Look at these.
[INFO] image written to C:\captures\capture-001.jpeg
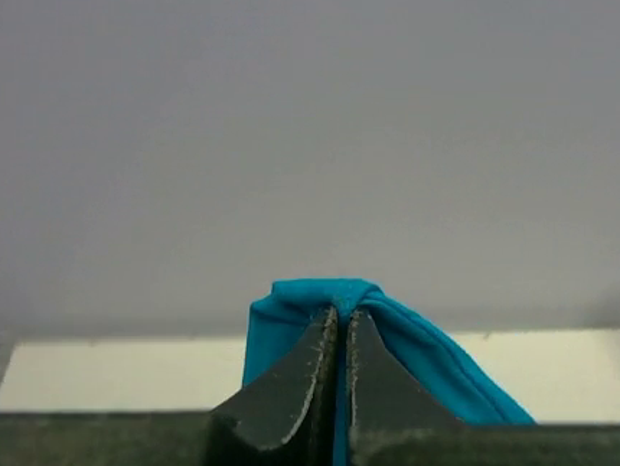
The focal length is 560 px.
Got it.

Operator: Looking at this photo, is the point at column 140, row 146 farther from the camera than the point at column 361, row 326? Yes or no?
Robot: yes
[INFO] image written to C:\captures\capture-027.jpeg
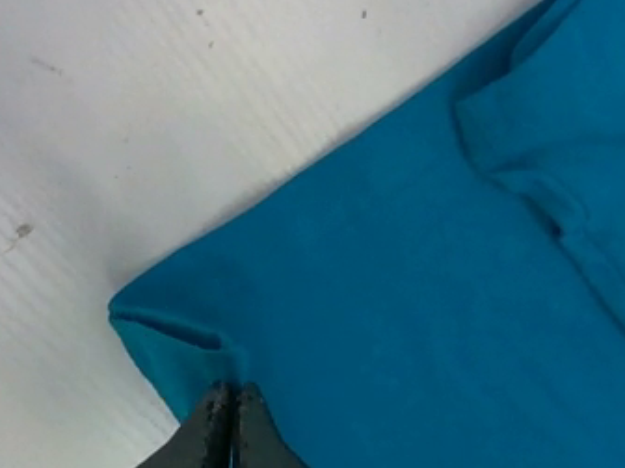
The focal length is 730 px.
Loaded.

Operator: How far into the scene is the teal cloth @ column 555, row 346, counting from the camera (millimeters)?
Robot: approximately 248 mm
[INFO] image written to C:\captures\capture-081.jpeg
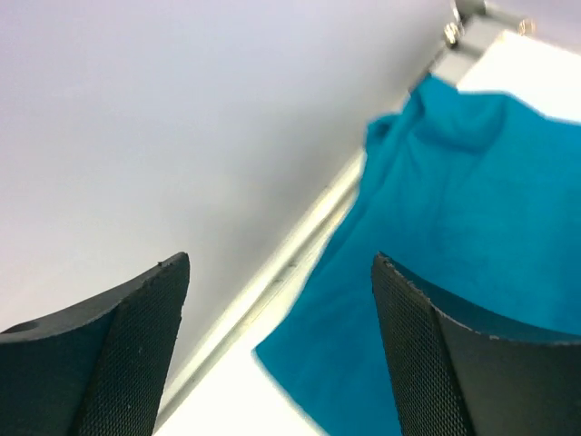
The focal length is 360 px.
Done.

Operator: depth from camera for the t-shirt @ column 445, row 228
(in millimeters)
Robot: approximately 209 mm
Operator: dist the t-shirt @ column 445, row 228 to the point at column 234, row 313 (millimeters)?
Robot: approximately 164 mm
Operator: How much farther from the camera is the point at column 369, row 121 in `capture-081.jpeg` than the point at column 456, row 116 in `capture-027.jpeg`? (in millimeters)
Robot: 44 mm
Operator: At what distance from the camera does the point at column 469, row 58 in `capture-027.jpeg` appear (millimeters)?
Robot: approximately 229 mm
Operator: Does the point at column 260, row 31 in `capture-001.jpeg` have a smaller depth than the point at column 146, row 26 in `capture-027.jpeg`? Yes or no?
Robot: no
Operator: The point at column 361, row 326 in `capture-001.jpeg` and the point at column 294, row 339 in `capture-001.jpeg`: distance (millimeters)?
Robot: approximately 36 mm
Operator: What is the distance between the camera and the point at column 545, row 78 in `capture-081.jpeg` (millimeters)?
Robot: approximately 206 mm
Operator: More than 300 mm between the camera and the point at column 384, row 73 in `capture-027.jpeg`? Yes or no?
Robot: no
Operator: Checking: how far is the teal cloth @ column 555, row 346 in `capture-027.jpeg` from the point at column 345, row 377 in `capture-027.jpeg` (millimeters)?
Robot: approximately 73 mm
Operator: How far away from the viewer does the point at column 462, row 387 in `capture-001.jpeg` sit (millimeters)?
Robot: approximately 146 mm
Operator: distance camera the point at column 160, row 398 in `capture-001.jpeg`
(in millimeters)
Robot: approximately 704 mm
